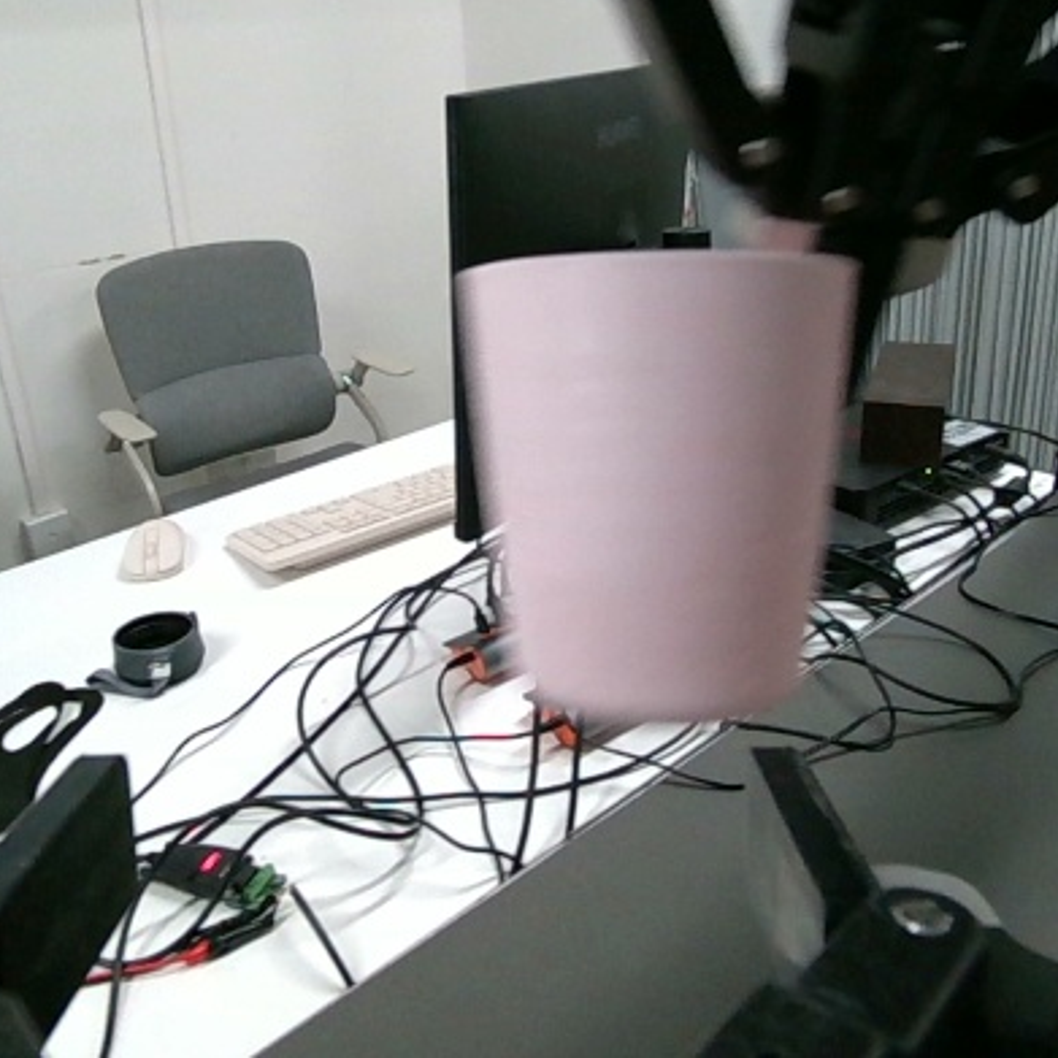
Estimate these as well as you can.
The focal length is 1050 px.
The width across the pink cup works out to 6 cm.
